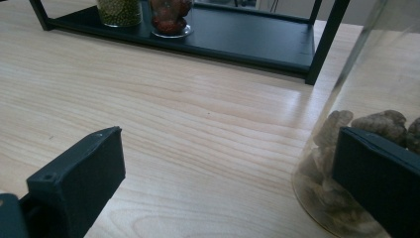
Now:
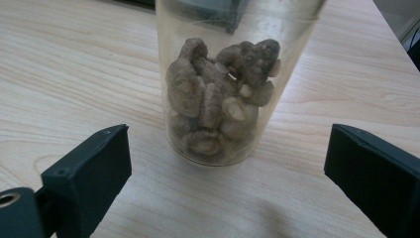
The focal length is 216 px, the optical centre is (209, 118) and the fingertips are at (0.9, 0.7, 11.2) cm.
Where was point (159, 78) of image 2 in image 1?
[267, 138]
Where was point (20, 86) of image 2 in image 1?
[138, 152]
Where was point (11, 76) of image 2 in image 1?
[126, 141]
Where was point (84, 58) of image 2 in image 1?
[185, 118]
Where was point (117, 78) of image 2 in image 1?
[225, 140]
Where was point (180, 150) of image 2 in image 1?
[325, 225]
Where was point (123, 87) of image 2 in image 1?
[235, 150]
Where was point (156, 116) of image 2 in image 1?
[281, 183]
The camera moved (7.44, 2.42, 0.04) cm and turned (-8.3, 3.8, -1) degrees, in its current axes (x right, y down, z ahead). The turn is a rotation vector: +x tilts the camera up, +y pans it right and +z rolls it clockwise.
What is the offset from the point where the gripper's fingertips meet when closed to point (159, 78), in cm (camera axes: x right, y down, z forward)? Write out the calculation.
In image 1: (267, 138)
Lens distortion: small
With the camera's turn undone = (267, 138) rotated by (8.3, -3.8, 1) degrees = (252, 107)
Shift in x = 252 − 159 = 93 px
Pixels from centre = 252 − 209 = 43 px
Depth = (focal length × move right − pixels from centre × move ahead) ÷ shift = (216 × 7.44 − 43 × 0.04) ÷ 93 = (1607.04 − 1.72) ÷ 93 = 1605.32 ÷ 93 = 17.3 cm
Right of the camera = (x − centre x) × depth ÷ focal length = (159 − 209) × 17.3 ÷ 216 = -4.0 cm
Down from the camera = (y − centre y) × depth ÷ focal length = (78 − 118) × 17.3 ÷ 216 = -3.2 cm
Offset = (right, down, depth) − fingertips = (-4.0, -3.2, 17.3) − (0.9, 0.7, 11.2) = (-4.9, -3.9, 6.1) cm
Between the fingers? no
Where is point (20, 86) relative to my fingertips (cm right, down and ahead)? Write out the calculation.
In image 1: (138, 152)
Lens distortion: small
With the camera's turn undone = (138, 152) rotated by (8.3, -3.8, 1) degrees = (122, 119)
Shift in x = 122 − 20 = 102 px
Pixels from centre = 122 − 209 = -87 px
Depth = (focal length × move right − pixels from centre × move ahead) ÷ shift = (216 × 7.44 − (-87) × 0.04) ÷ 102 = (1607.04 − (-3.48)) ÷ 102 = 1610.52 ÷ 102 = 15.8 cm
Right of the camera ≈ -14.0 cm
Down from the camera ≈ -2.4 cm
Offset = (right, down, depth) − fingertips = (-14.0, -2.4, 15.8) − (0.9, 0.7, 11.2) = (-14.9, -3.1, 4.6) cm
Between the fingers? no
